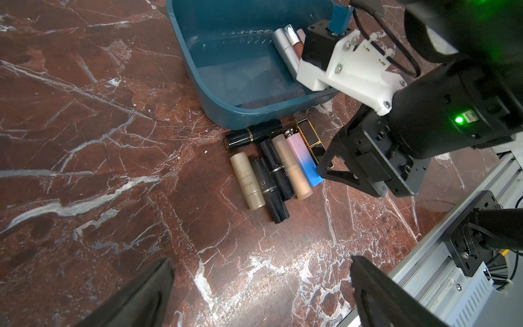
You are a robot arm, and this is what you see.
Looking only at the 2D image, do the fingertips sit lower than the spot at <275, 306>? no
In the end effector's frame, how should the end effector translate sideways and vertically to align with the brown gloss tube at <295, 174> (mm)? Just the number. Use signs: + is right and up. (45, -32)
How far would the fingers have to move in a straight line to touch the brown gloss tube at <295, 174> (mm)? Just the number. 152
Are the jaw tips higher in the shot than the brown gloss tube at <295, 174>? no
